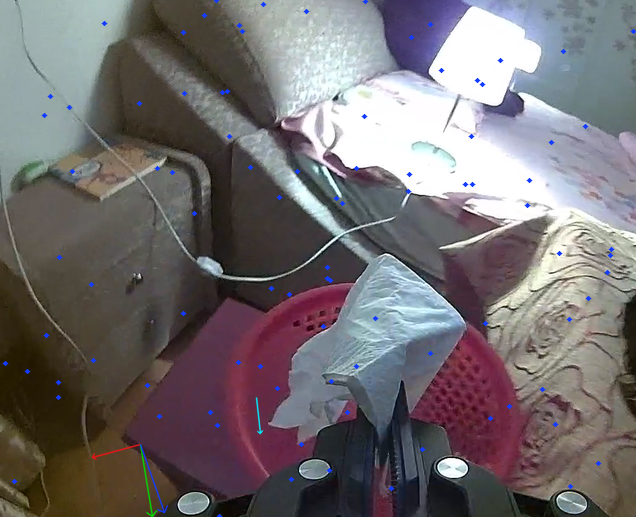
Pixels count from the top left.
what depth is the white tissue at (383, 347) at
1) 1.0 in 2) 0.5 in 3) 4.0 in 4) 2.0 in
3
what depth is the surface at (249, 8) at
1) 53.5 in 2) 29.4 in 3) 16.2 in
2
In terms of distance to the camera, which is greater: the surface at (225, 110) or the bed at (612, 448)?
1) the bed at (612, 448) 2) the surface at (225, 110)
2
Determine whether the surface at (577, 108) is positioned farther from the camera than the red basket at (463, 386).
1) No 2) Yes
2
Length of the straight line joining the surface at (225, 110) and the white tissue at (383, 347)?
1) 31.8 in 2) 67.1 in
1
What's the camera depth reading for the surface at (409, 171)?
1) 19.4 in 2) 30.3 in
2
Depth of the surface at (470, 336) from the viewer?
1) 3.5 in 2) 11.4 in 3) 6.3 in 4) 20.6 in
2
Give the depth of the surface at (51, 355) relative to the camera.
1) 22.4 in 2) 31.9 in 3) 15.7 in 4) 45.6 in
1
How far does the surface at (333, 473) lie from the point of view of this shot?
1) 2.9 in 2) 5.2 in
1
